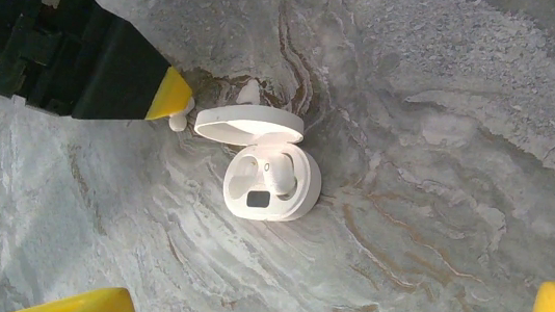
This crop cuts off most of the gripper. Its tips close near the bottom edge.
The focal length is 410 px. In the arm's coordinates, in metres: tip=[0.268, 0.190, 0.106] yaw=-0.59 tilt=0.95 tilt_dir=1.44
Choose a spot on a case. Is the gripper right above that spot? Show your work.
Case: at (272, 183)
Going straight down, the gripper lands at: (453, 305)
Offset right in the picture ≈ -0.074 m
Offset up in the picture ≈ 0.059 m
Picture right, in the arm's axes = (cos(yaw), sin(yaw)) = (cos(-0.59), sin(-0.59)) = (0.831, -0.556)
Picture up, in the arm's axes = (-sin(yaw), cos(yaw)) = (0.556, 0.831)
Move = offset right × picture right + offset up × picture up = -0.074 × (0.831, -0.556) + 0.059 × (0.556, 0.831) = (-0.029, 0.090) m
Goal = tip + move = (0.268, 0.190) + (-0.029, 0.090) = (0.239, 0.280) m
Length of the move = √((-0.029)² + 0.090²) = 0.095 m
Lined up (within 0.02 m)? 0.095 ≥ 0.02, so no
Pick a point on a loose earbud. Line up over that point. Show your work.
Loose earbud: at (179, 122)
Going straight down, the gripper lands at: (453, 305)
Offset right in the picture ≈ -0.177 m
Offset up in the picture ≈ 0.126 m
Picture right, in the arm's axes = (cos(yaw), sin(yaw)) = (cos(-0.59), sin(-0.59)) = (0.831, -0.556)
Picture up, in the arm's axes = (-sin(yaw), cos(yaw)) = (0.556, 0.831)
Move = offset right × picture right + offset up × picture up = -0.177 × (0.831, -0.556) + 0.126 × (0.556, 0.831) = (-0.077, 0.203) m
Goal = tip + move = (0.268, 0.190) + (-0.077, 0.203) = (0.191, 0.393) m
Length of the move = √((-0.077)² + 0.203²) = 0.217 m
Lined up before the move (within 0.02 m)? 0.217 ≥ 0.02, so no
